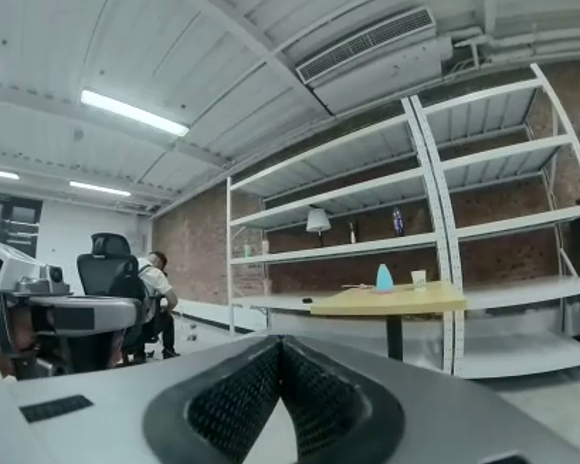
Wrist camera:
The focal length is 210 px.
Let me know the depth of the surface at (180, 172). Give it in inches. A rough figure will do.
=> Around 151 in.
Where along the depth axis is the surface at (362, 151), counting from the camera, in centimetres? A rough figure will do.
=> I'd estimate 178 cm.
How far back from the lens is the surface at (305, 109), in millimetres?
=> 2547 mm from the camera.
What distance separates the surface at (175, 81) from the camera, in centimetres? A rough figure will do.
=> Roughly 183 cm from the viewpoint.
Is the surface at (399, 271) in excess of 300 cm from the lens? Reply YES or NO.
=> NO
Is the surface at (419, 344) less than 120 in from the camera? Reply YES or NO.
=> YES
